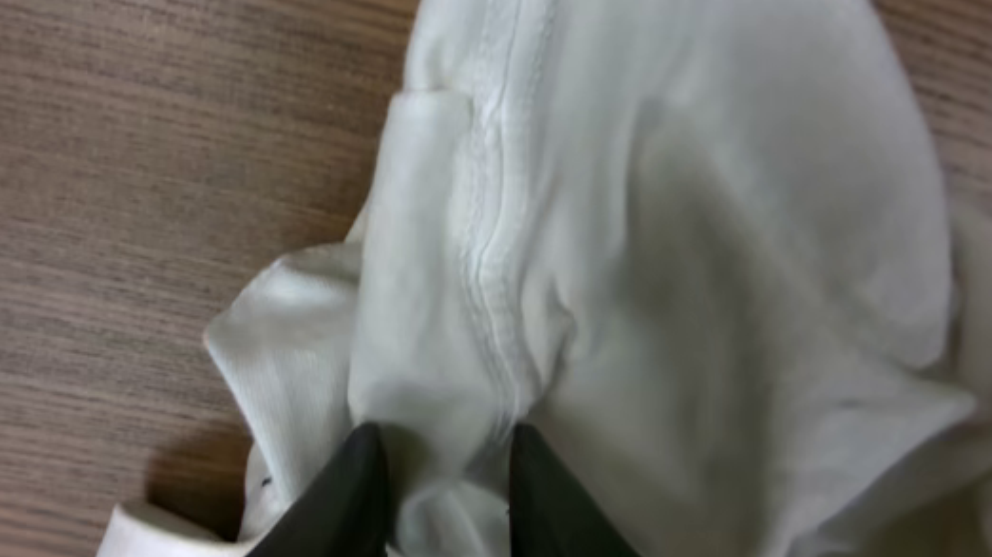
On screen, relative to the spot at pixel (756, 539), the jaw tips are higher.
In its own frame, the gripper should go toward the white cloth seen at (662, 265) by 42 millimeters right and 14 millimeters up.
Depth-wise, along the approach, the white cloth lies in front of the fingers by 36 millimeters.
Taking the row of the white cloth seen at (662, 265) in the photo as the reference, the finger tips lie below it.
